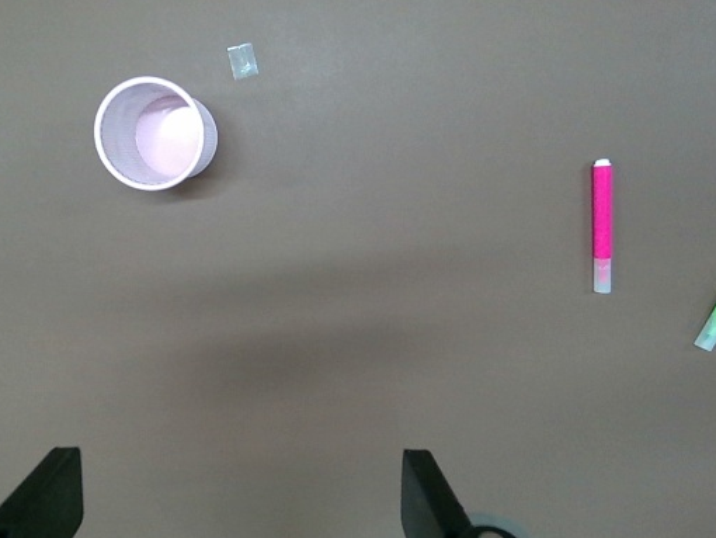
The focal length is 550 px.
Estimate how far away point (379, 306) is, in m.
0.56
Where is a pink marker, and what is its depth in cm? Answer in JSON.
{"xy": [601, 225], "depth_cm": 52.7}
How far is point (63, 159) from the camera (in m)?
0.54
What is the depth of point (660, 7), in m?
0.50
